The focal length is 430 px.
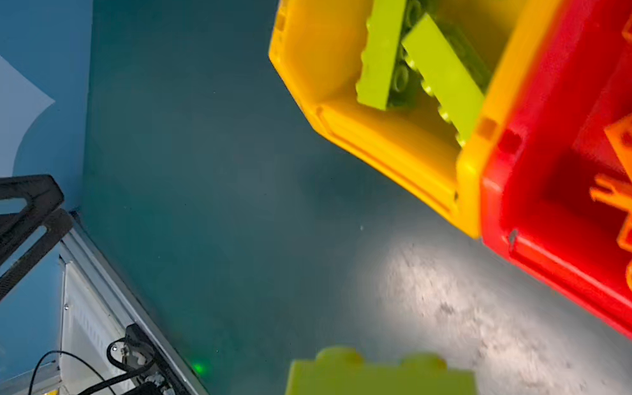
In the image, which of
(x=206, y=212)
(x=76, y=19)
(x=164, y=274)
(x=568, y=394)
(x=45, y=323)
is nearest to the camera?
(x=568, y=394)

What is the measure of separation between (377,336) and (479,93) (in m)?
0.17

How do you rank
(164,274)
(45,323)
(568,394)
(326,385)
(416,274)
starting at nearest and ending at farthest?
(326,385)
(568,394)
(416,274)
(164,274)
(45,323)

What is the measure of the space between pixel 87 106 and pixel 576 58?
56.6cm

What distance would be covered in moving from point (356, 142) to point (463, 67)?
0.213ft

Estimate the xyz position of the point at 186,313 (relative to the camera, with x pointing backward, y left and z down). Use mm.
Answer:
(-469, 134, 115)

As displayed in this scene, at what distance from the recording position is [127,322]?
1.847 feet

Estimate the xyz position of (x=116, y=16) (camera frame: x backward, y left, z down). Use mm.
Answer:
(-482, 209, -180)

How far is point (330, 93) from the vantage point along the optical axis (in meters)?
0.24

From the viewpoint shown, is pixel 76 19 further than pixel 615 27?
Yes

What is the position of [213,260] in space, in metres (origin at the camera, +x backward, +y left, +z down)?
(-0.419, 0.094, 0.055)

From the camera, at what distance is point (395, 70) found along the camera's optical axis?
22.4 centimetres

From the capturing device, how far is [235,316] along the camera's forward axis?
0.41 m

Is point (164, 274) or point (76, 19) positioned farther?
point (76, 19)

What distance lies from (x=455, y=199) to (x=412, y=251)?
77 millimetres

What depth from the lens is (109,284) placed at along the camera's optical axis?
1.915ft

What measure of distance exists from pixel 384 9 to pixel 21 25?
463mm

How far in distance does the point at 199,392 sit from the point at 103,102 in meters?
0.33

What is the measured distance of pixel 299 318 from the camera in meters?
0.35

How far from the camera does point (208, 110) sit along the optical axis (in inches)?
15.42

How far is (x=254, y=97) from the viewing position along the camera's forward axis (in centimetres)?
34.8

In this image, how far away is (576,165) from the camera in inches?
7.51

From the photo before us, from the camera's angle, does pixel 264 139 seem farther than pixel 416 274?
Yes
